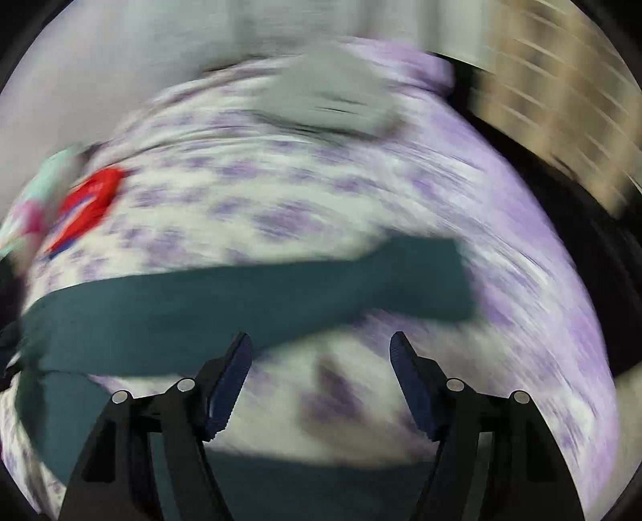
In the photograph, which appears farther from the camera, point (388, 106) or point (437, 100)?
point (437, 100)

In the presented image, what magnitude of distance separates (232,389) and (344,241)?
0.575 ft

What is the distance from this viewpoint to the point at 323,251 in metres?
0.227

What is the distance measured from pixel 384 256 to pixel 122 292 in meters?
0.281

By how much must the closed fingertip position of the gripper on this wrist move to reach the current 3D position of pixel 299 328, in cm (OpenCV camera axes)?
(-1.8, 0.5, 5.3)

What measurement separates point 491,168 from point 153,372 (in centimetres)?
45.9

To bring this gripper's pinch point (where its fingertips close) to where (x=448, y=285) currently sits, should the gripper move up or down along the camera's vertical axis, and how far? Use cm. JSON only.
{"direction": "up", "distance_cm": 2.6}

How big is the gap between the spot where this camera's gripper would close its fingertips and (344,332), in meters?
0.056

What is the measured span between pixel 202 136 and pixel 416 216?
0.369 m

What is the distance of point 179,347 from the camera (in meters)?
0.174

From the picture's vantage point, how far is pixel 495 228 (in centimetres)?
22.9

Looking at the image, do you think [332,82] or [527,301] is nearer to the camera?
[527,301]

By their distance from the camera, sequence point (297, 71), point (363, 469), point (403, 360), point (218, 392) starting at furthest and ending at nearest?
point (297, 71), point (363, 469), point (403, 360), point (218, 392)

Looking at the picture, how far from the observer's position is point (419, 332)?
0.581 feet

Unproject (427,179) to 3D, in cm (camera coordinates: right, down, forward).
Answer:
(13.3, -11.9, 27.8)

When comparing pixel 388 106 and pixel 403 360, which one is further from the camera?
pixel 388 106

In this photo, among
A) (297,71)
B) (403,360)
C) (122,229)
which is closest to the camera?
(403,360)

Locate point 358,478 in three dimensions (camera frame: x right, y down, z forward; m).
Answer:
(0.024, 0.138, 0.122)

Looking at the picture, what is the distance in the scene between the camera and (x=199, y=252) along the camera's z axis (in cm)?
23.5

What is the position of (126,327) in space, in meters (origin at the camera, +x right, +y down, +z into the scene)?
(-0.192, 0.054, 0.183)

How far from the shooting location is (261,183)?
0.293 m

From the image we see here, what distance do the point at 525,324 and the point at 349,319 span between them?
0.163 m

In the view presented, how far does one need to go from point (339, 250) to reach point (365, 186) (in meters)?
0.103

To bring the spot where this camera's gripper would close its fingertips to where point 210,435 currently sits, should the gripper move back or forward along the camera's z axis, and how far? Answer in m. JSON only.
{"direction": "back", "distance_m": 0.072}

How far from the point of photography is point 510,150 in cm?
25.8

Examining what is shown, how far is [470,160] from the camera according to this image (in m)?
0.291

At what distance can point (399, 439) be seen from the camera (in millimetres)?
135
